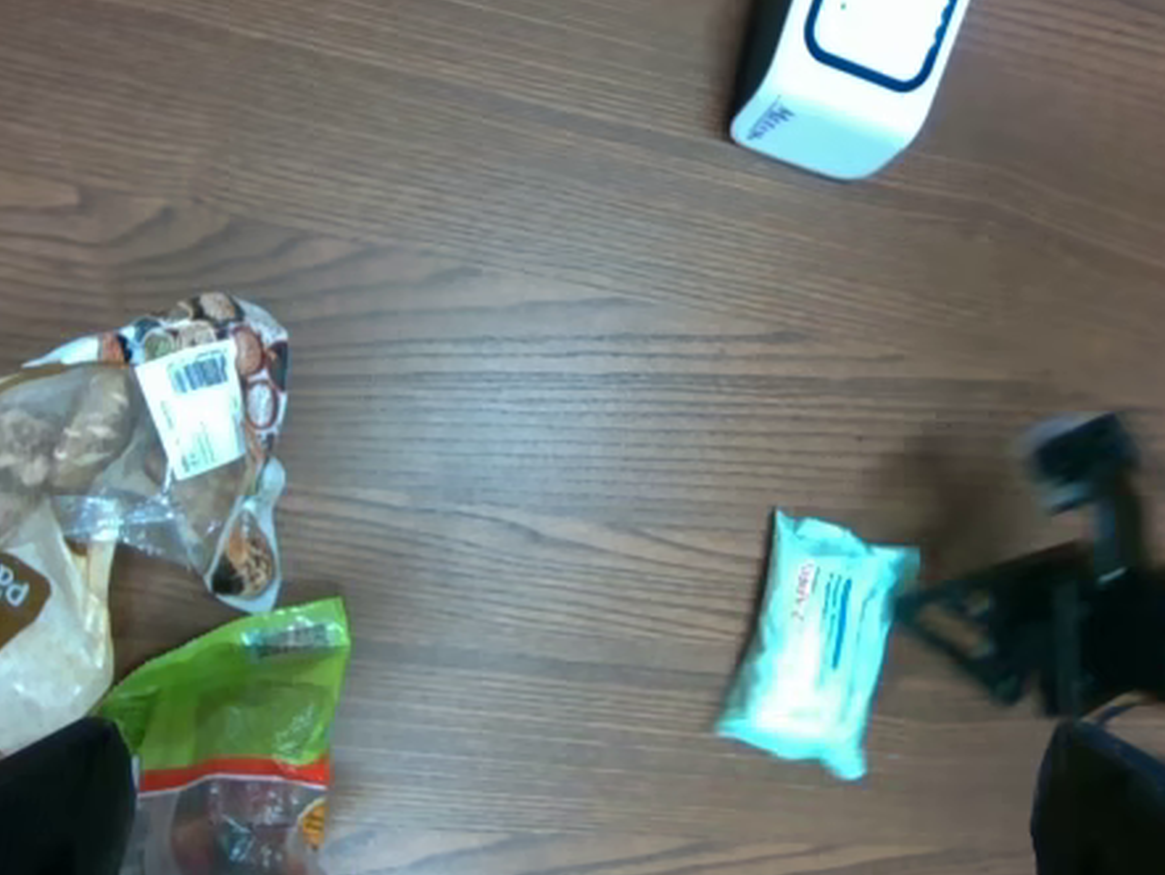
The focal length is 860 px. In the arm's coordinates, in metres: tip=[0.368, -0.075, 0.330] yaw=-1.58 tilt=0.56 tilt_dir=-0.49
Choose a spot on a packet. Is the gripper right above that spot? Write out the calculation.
Packet: pixel (797, 705)
Going straight down, the gripper lands at: (374, 557)
Offset right in the image ~ 0.226 m
Offset up in the image ~ -0.082 m
Image right, in the arm's axes = (cos(yaw), sin(yaw)) = (cos(-1.58), sin(-1.58)) = (-0.009, -1.000)
Image up, in the arm's axes = (-sin(yaw), cos(yaw)) = (1.000, -0.009)
Move = offset right * image right + offset up * image up = 0.226 * (-0.009, -1.000) + (-0.082) * (1.000, -0.009) = (-0.084, -0.225) m
New position = tip + move = (0.368, -0.075) + (-0.084, -0.225) = (0.284, -0.300) m
Length of the move = sqrt((-0.084)**2 + (-0.225)**2) = 0.240 m
Lined up (within 0.02 m)? 0.240 >= 0.02, so no
